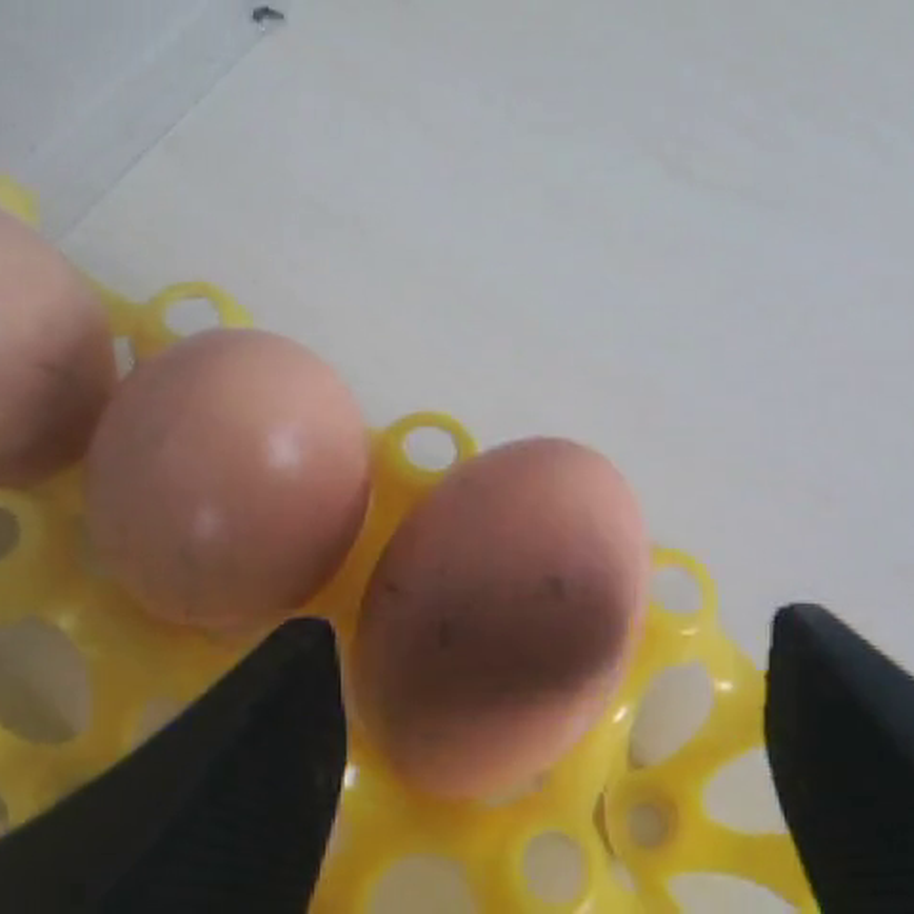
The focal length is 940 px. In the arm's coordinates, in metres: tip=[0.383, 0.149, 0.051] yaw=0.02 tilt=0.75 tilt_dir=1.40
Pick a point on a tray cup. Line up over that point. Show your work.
Tray cup: pixel (507, 838)
Going straight down, the gripper lands at: (537, 690)
Offset right in the image ≈ 0.002 m
Offset up in the image ≈ -0.019 m
Image right, in the arm's axes = (cos(yaw), sin(yaw)) = (cos(0.02), sin(0.02)) = (1.000, 0.020)
Image up, in the arm's axes = (-sin(yaw), cos(yaw)) = (-0.020, 1.000)
Move = offset right * image right + offset up * image up = 0.002 * (1.000, 0.020) + (-0.019) * (-0.020, 1.000) = (0.002, -0.019) m
Target = tip + move = (0.383, 0.149) + (0.002, -0.019) = (0.385, 0.130) m
Distance to move = sqrt(0.002^2 + (-0.019)^2) = 0.019 m
Lined up already (within 0.02 m)? 0.019 < 0.02, so yes
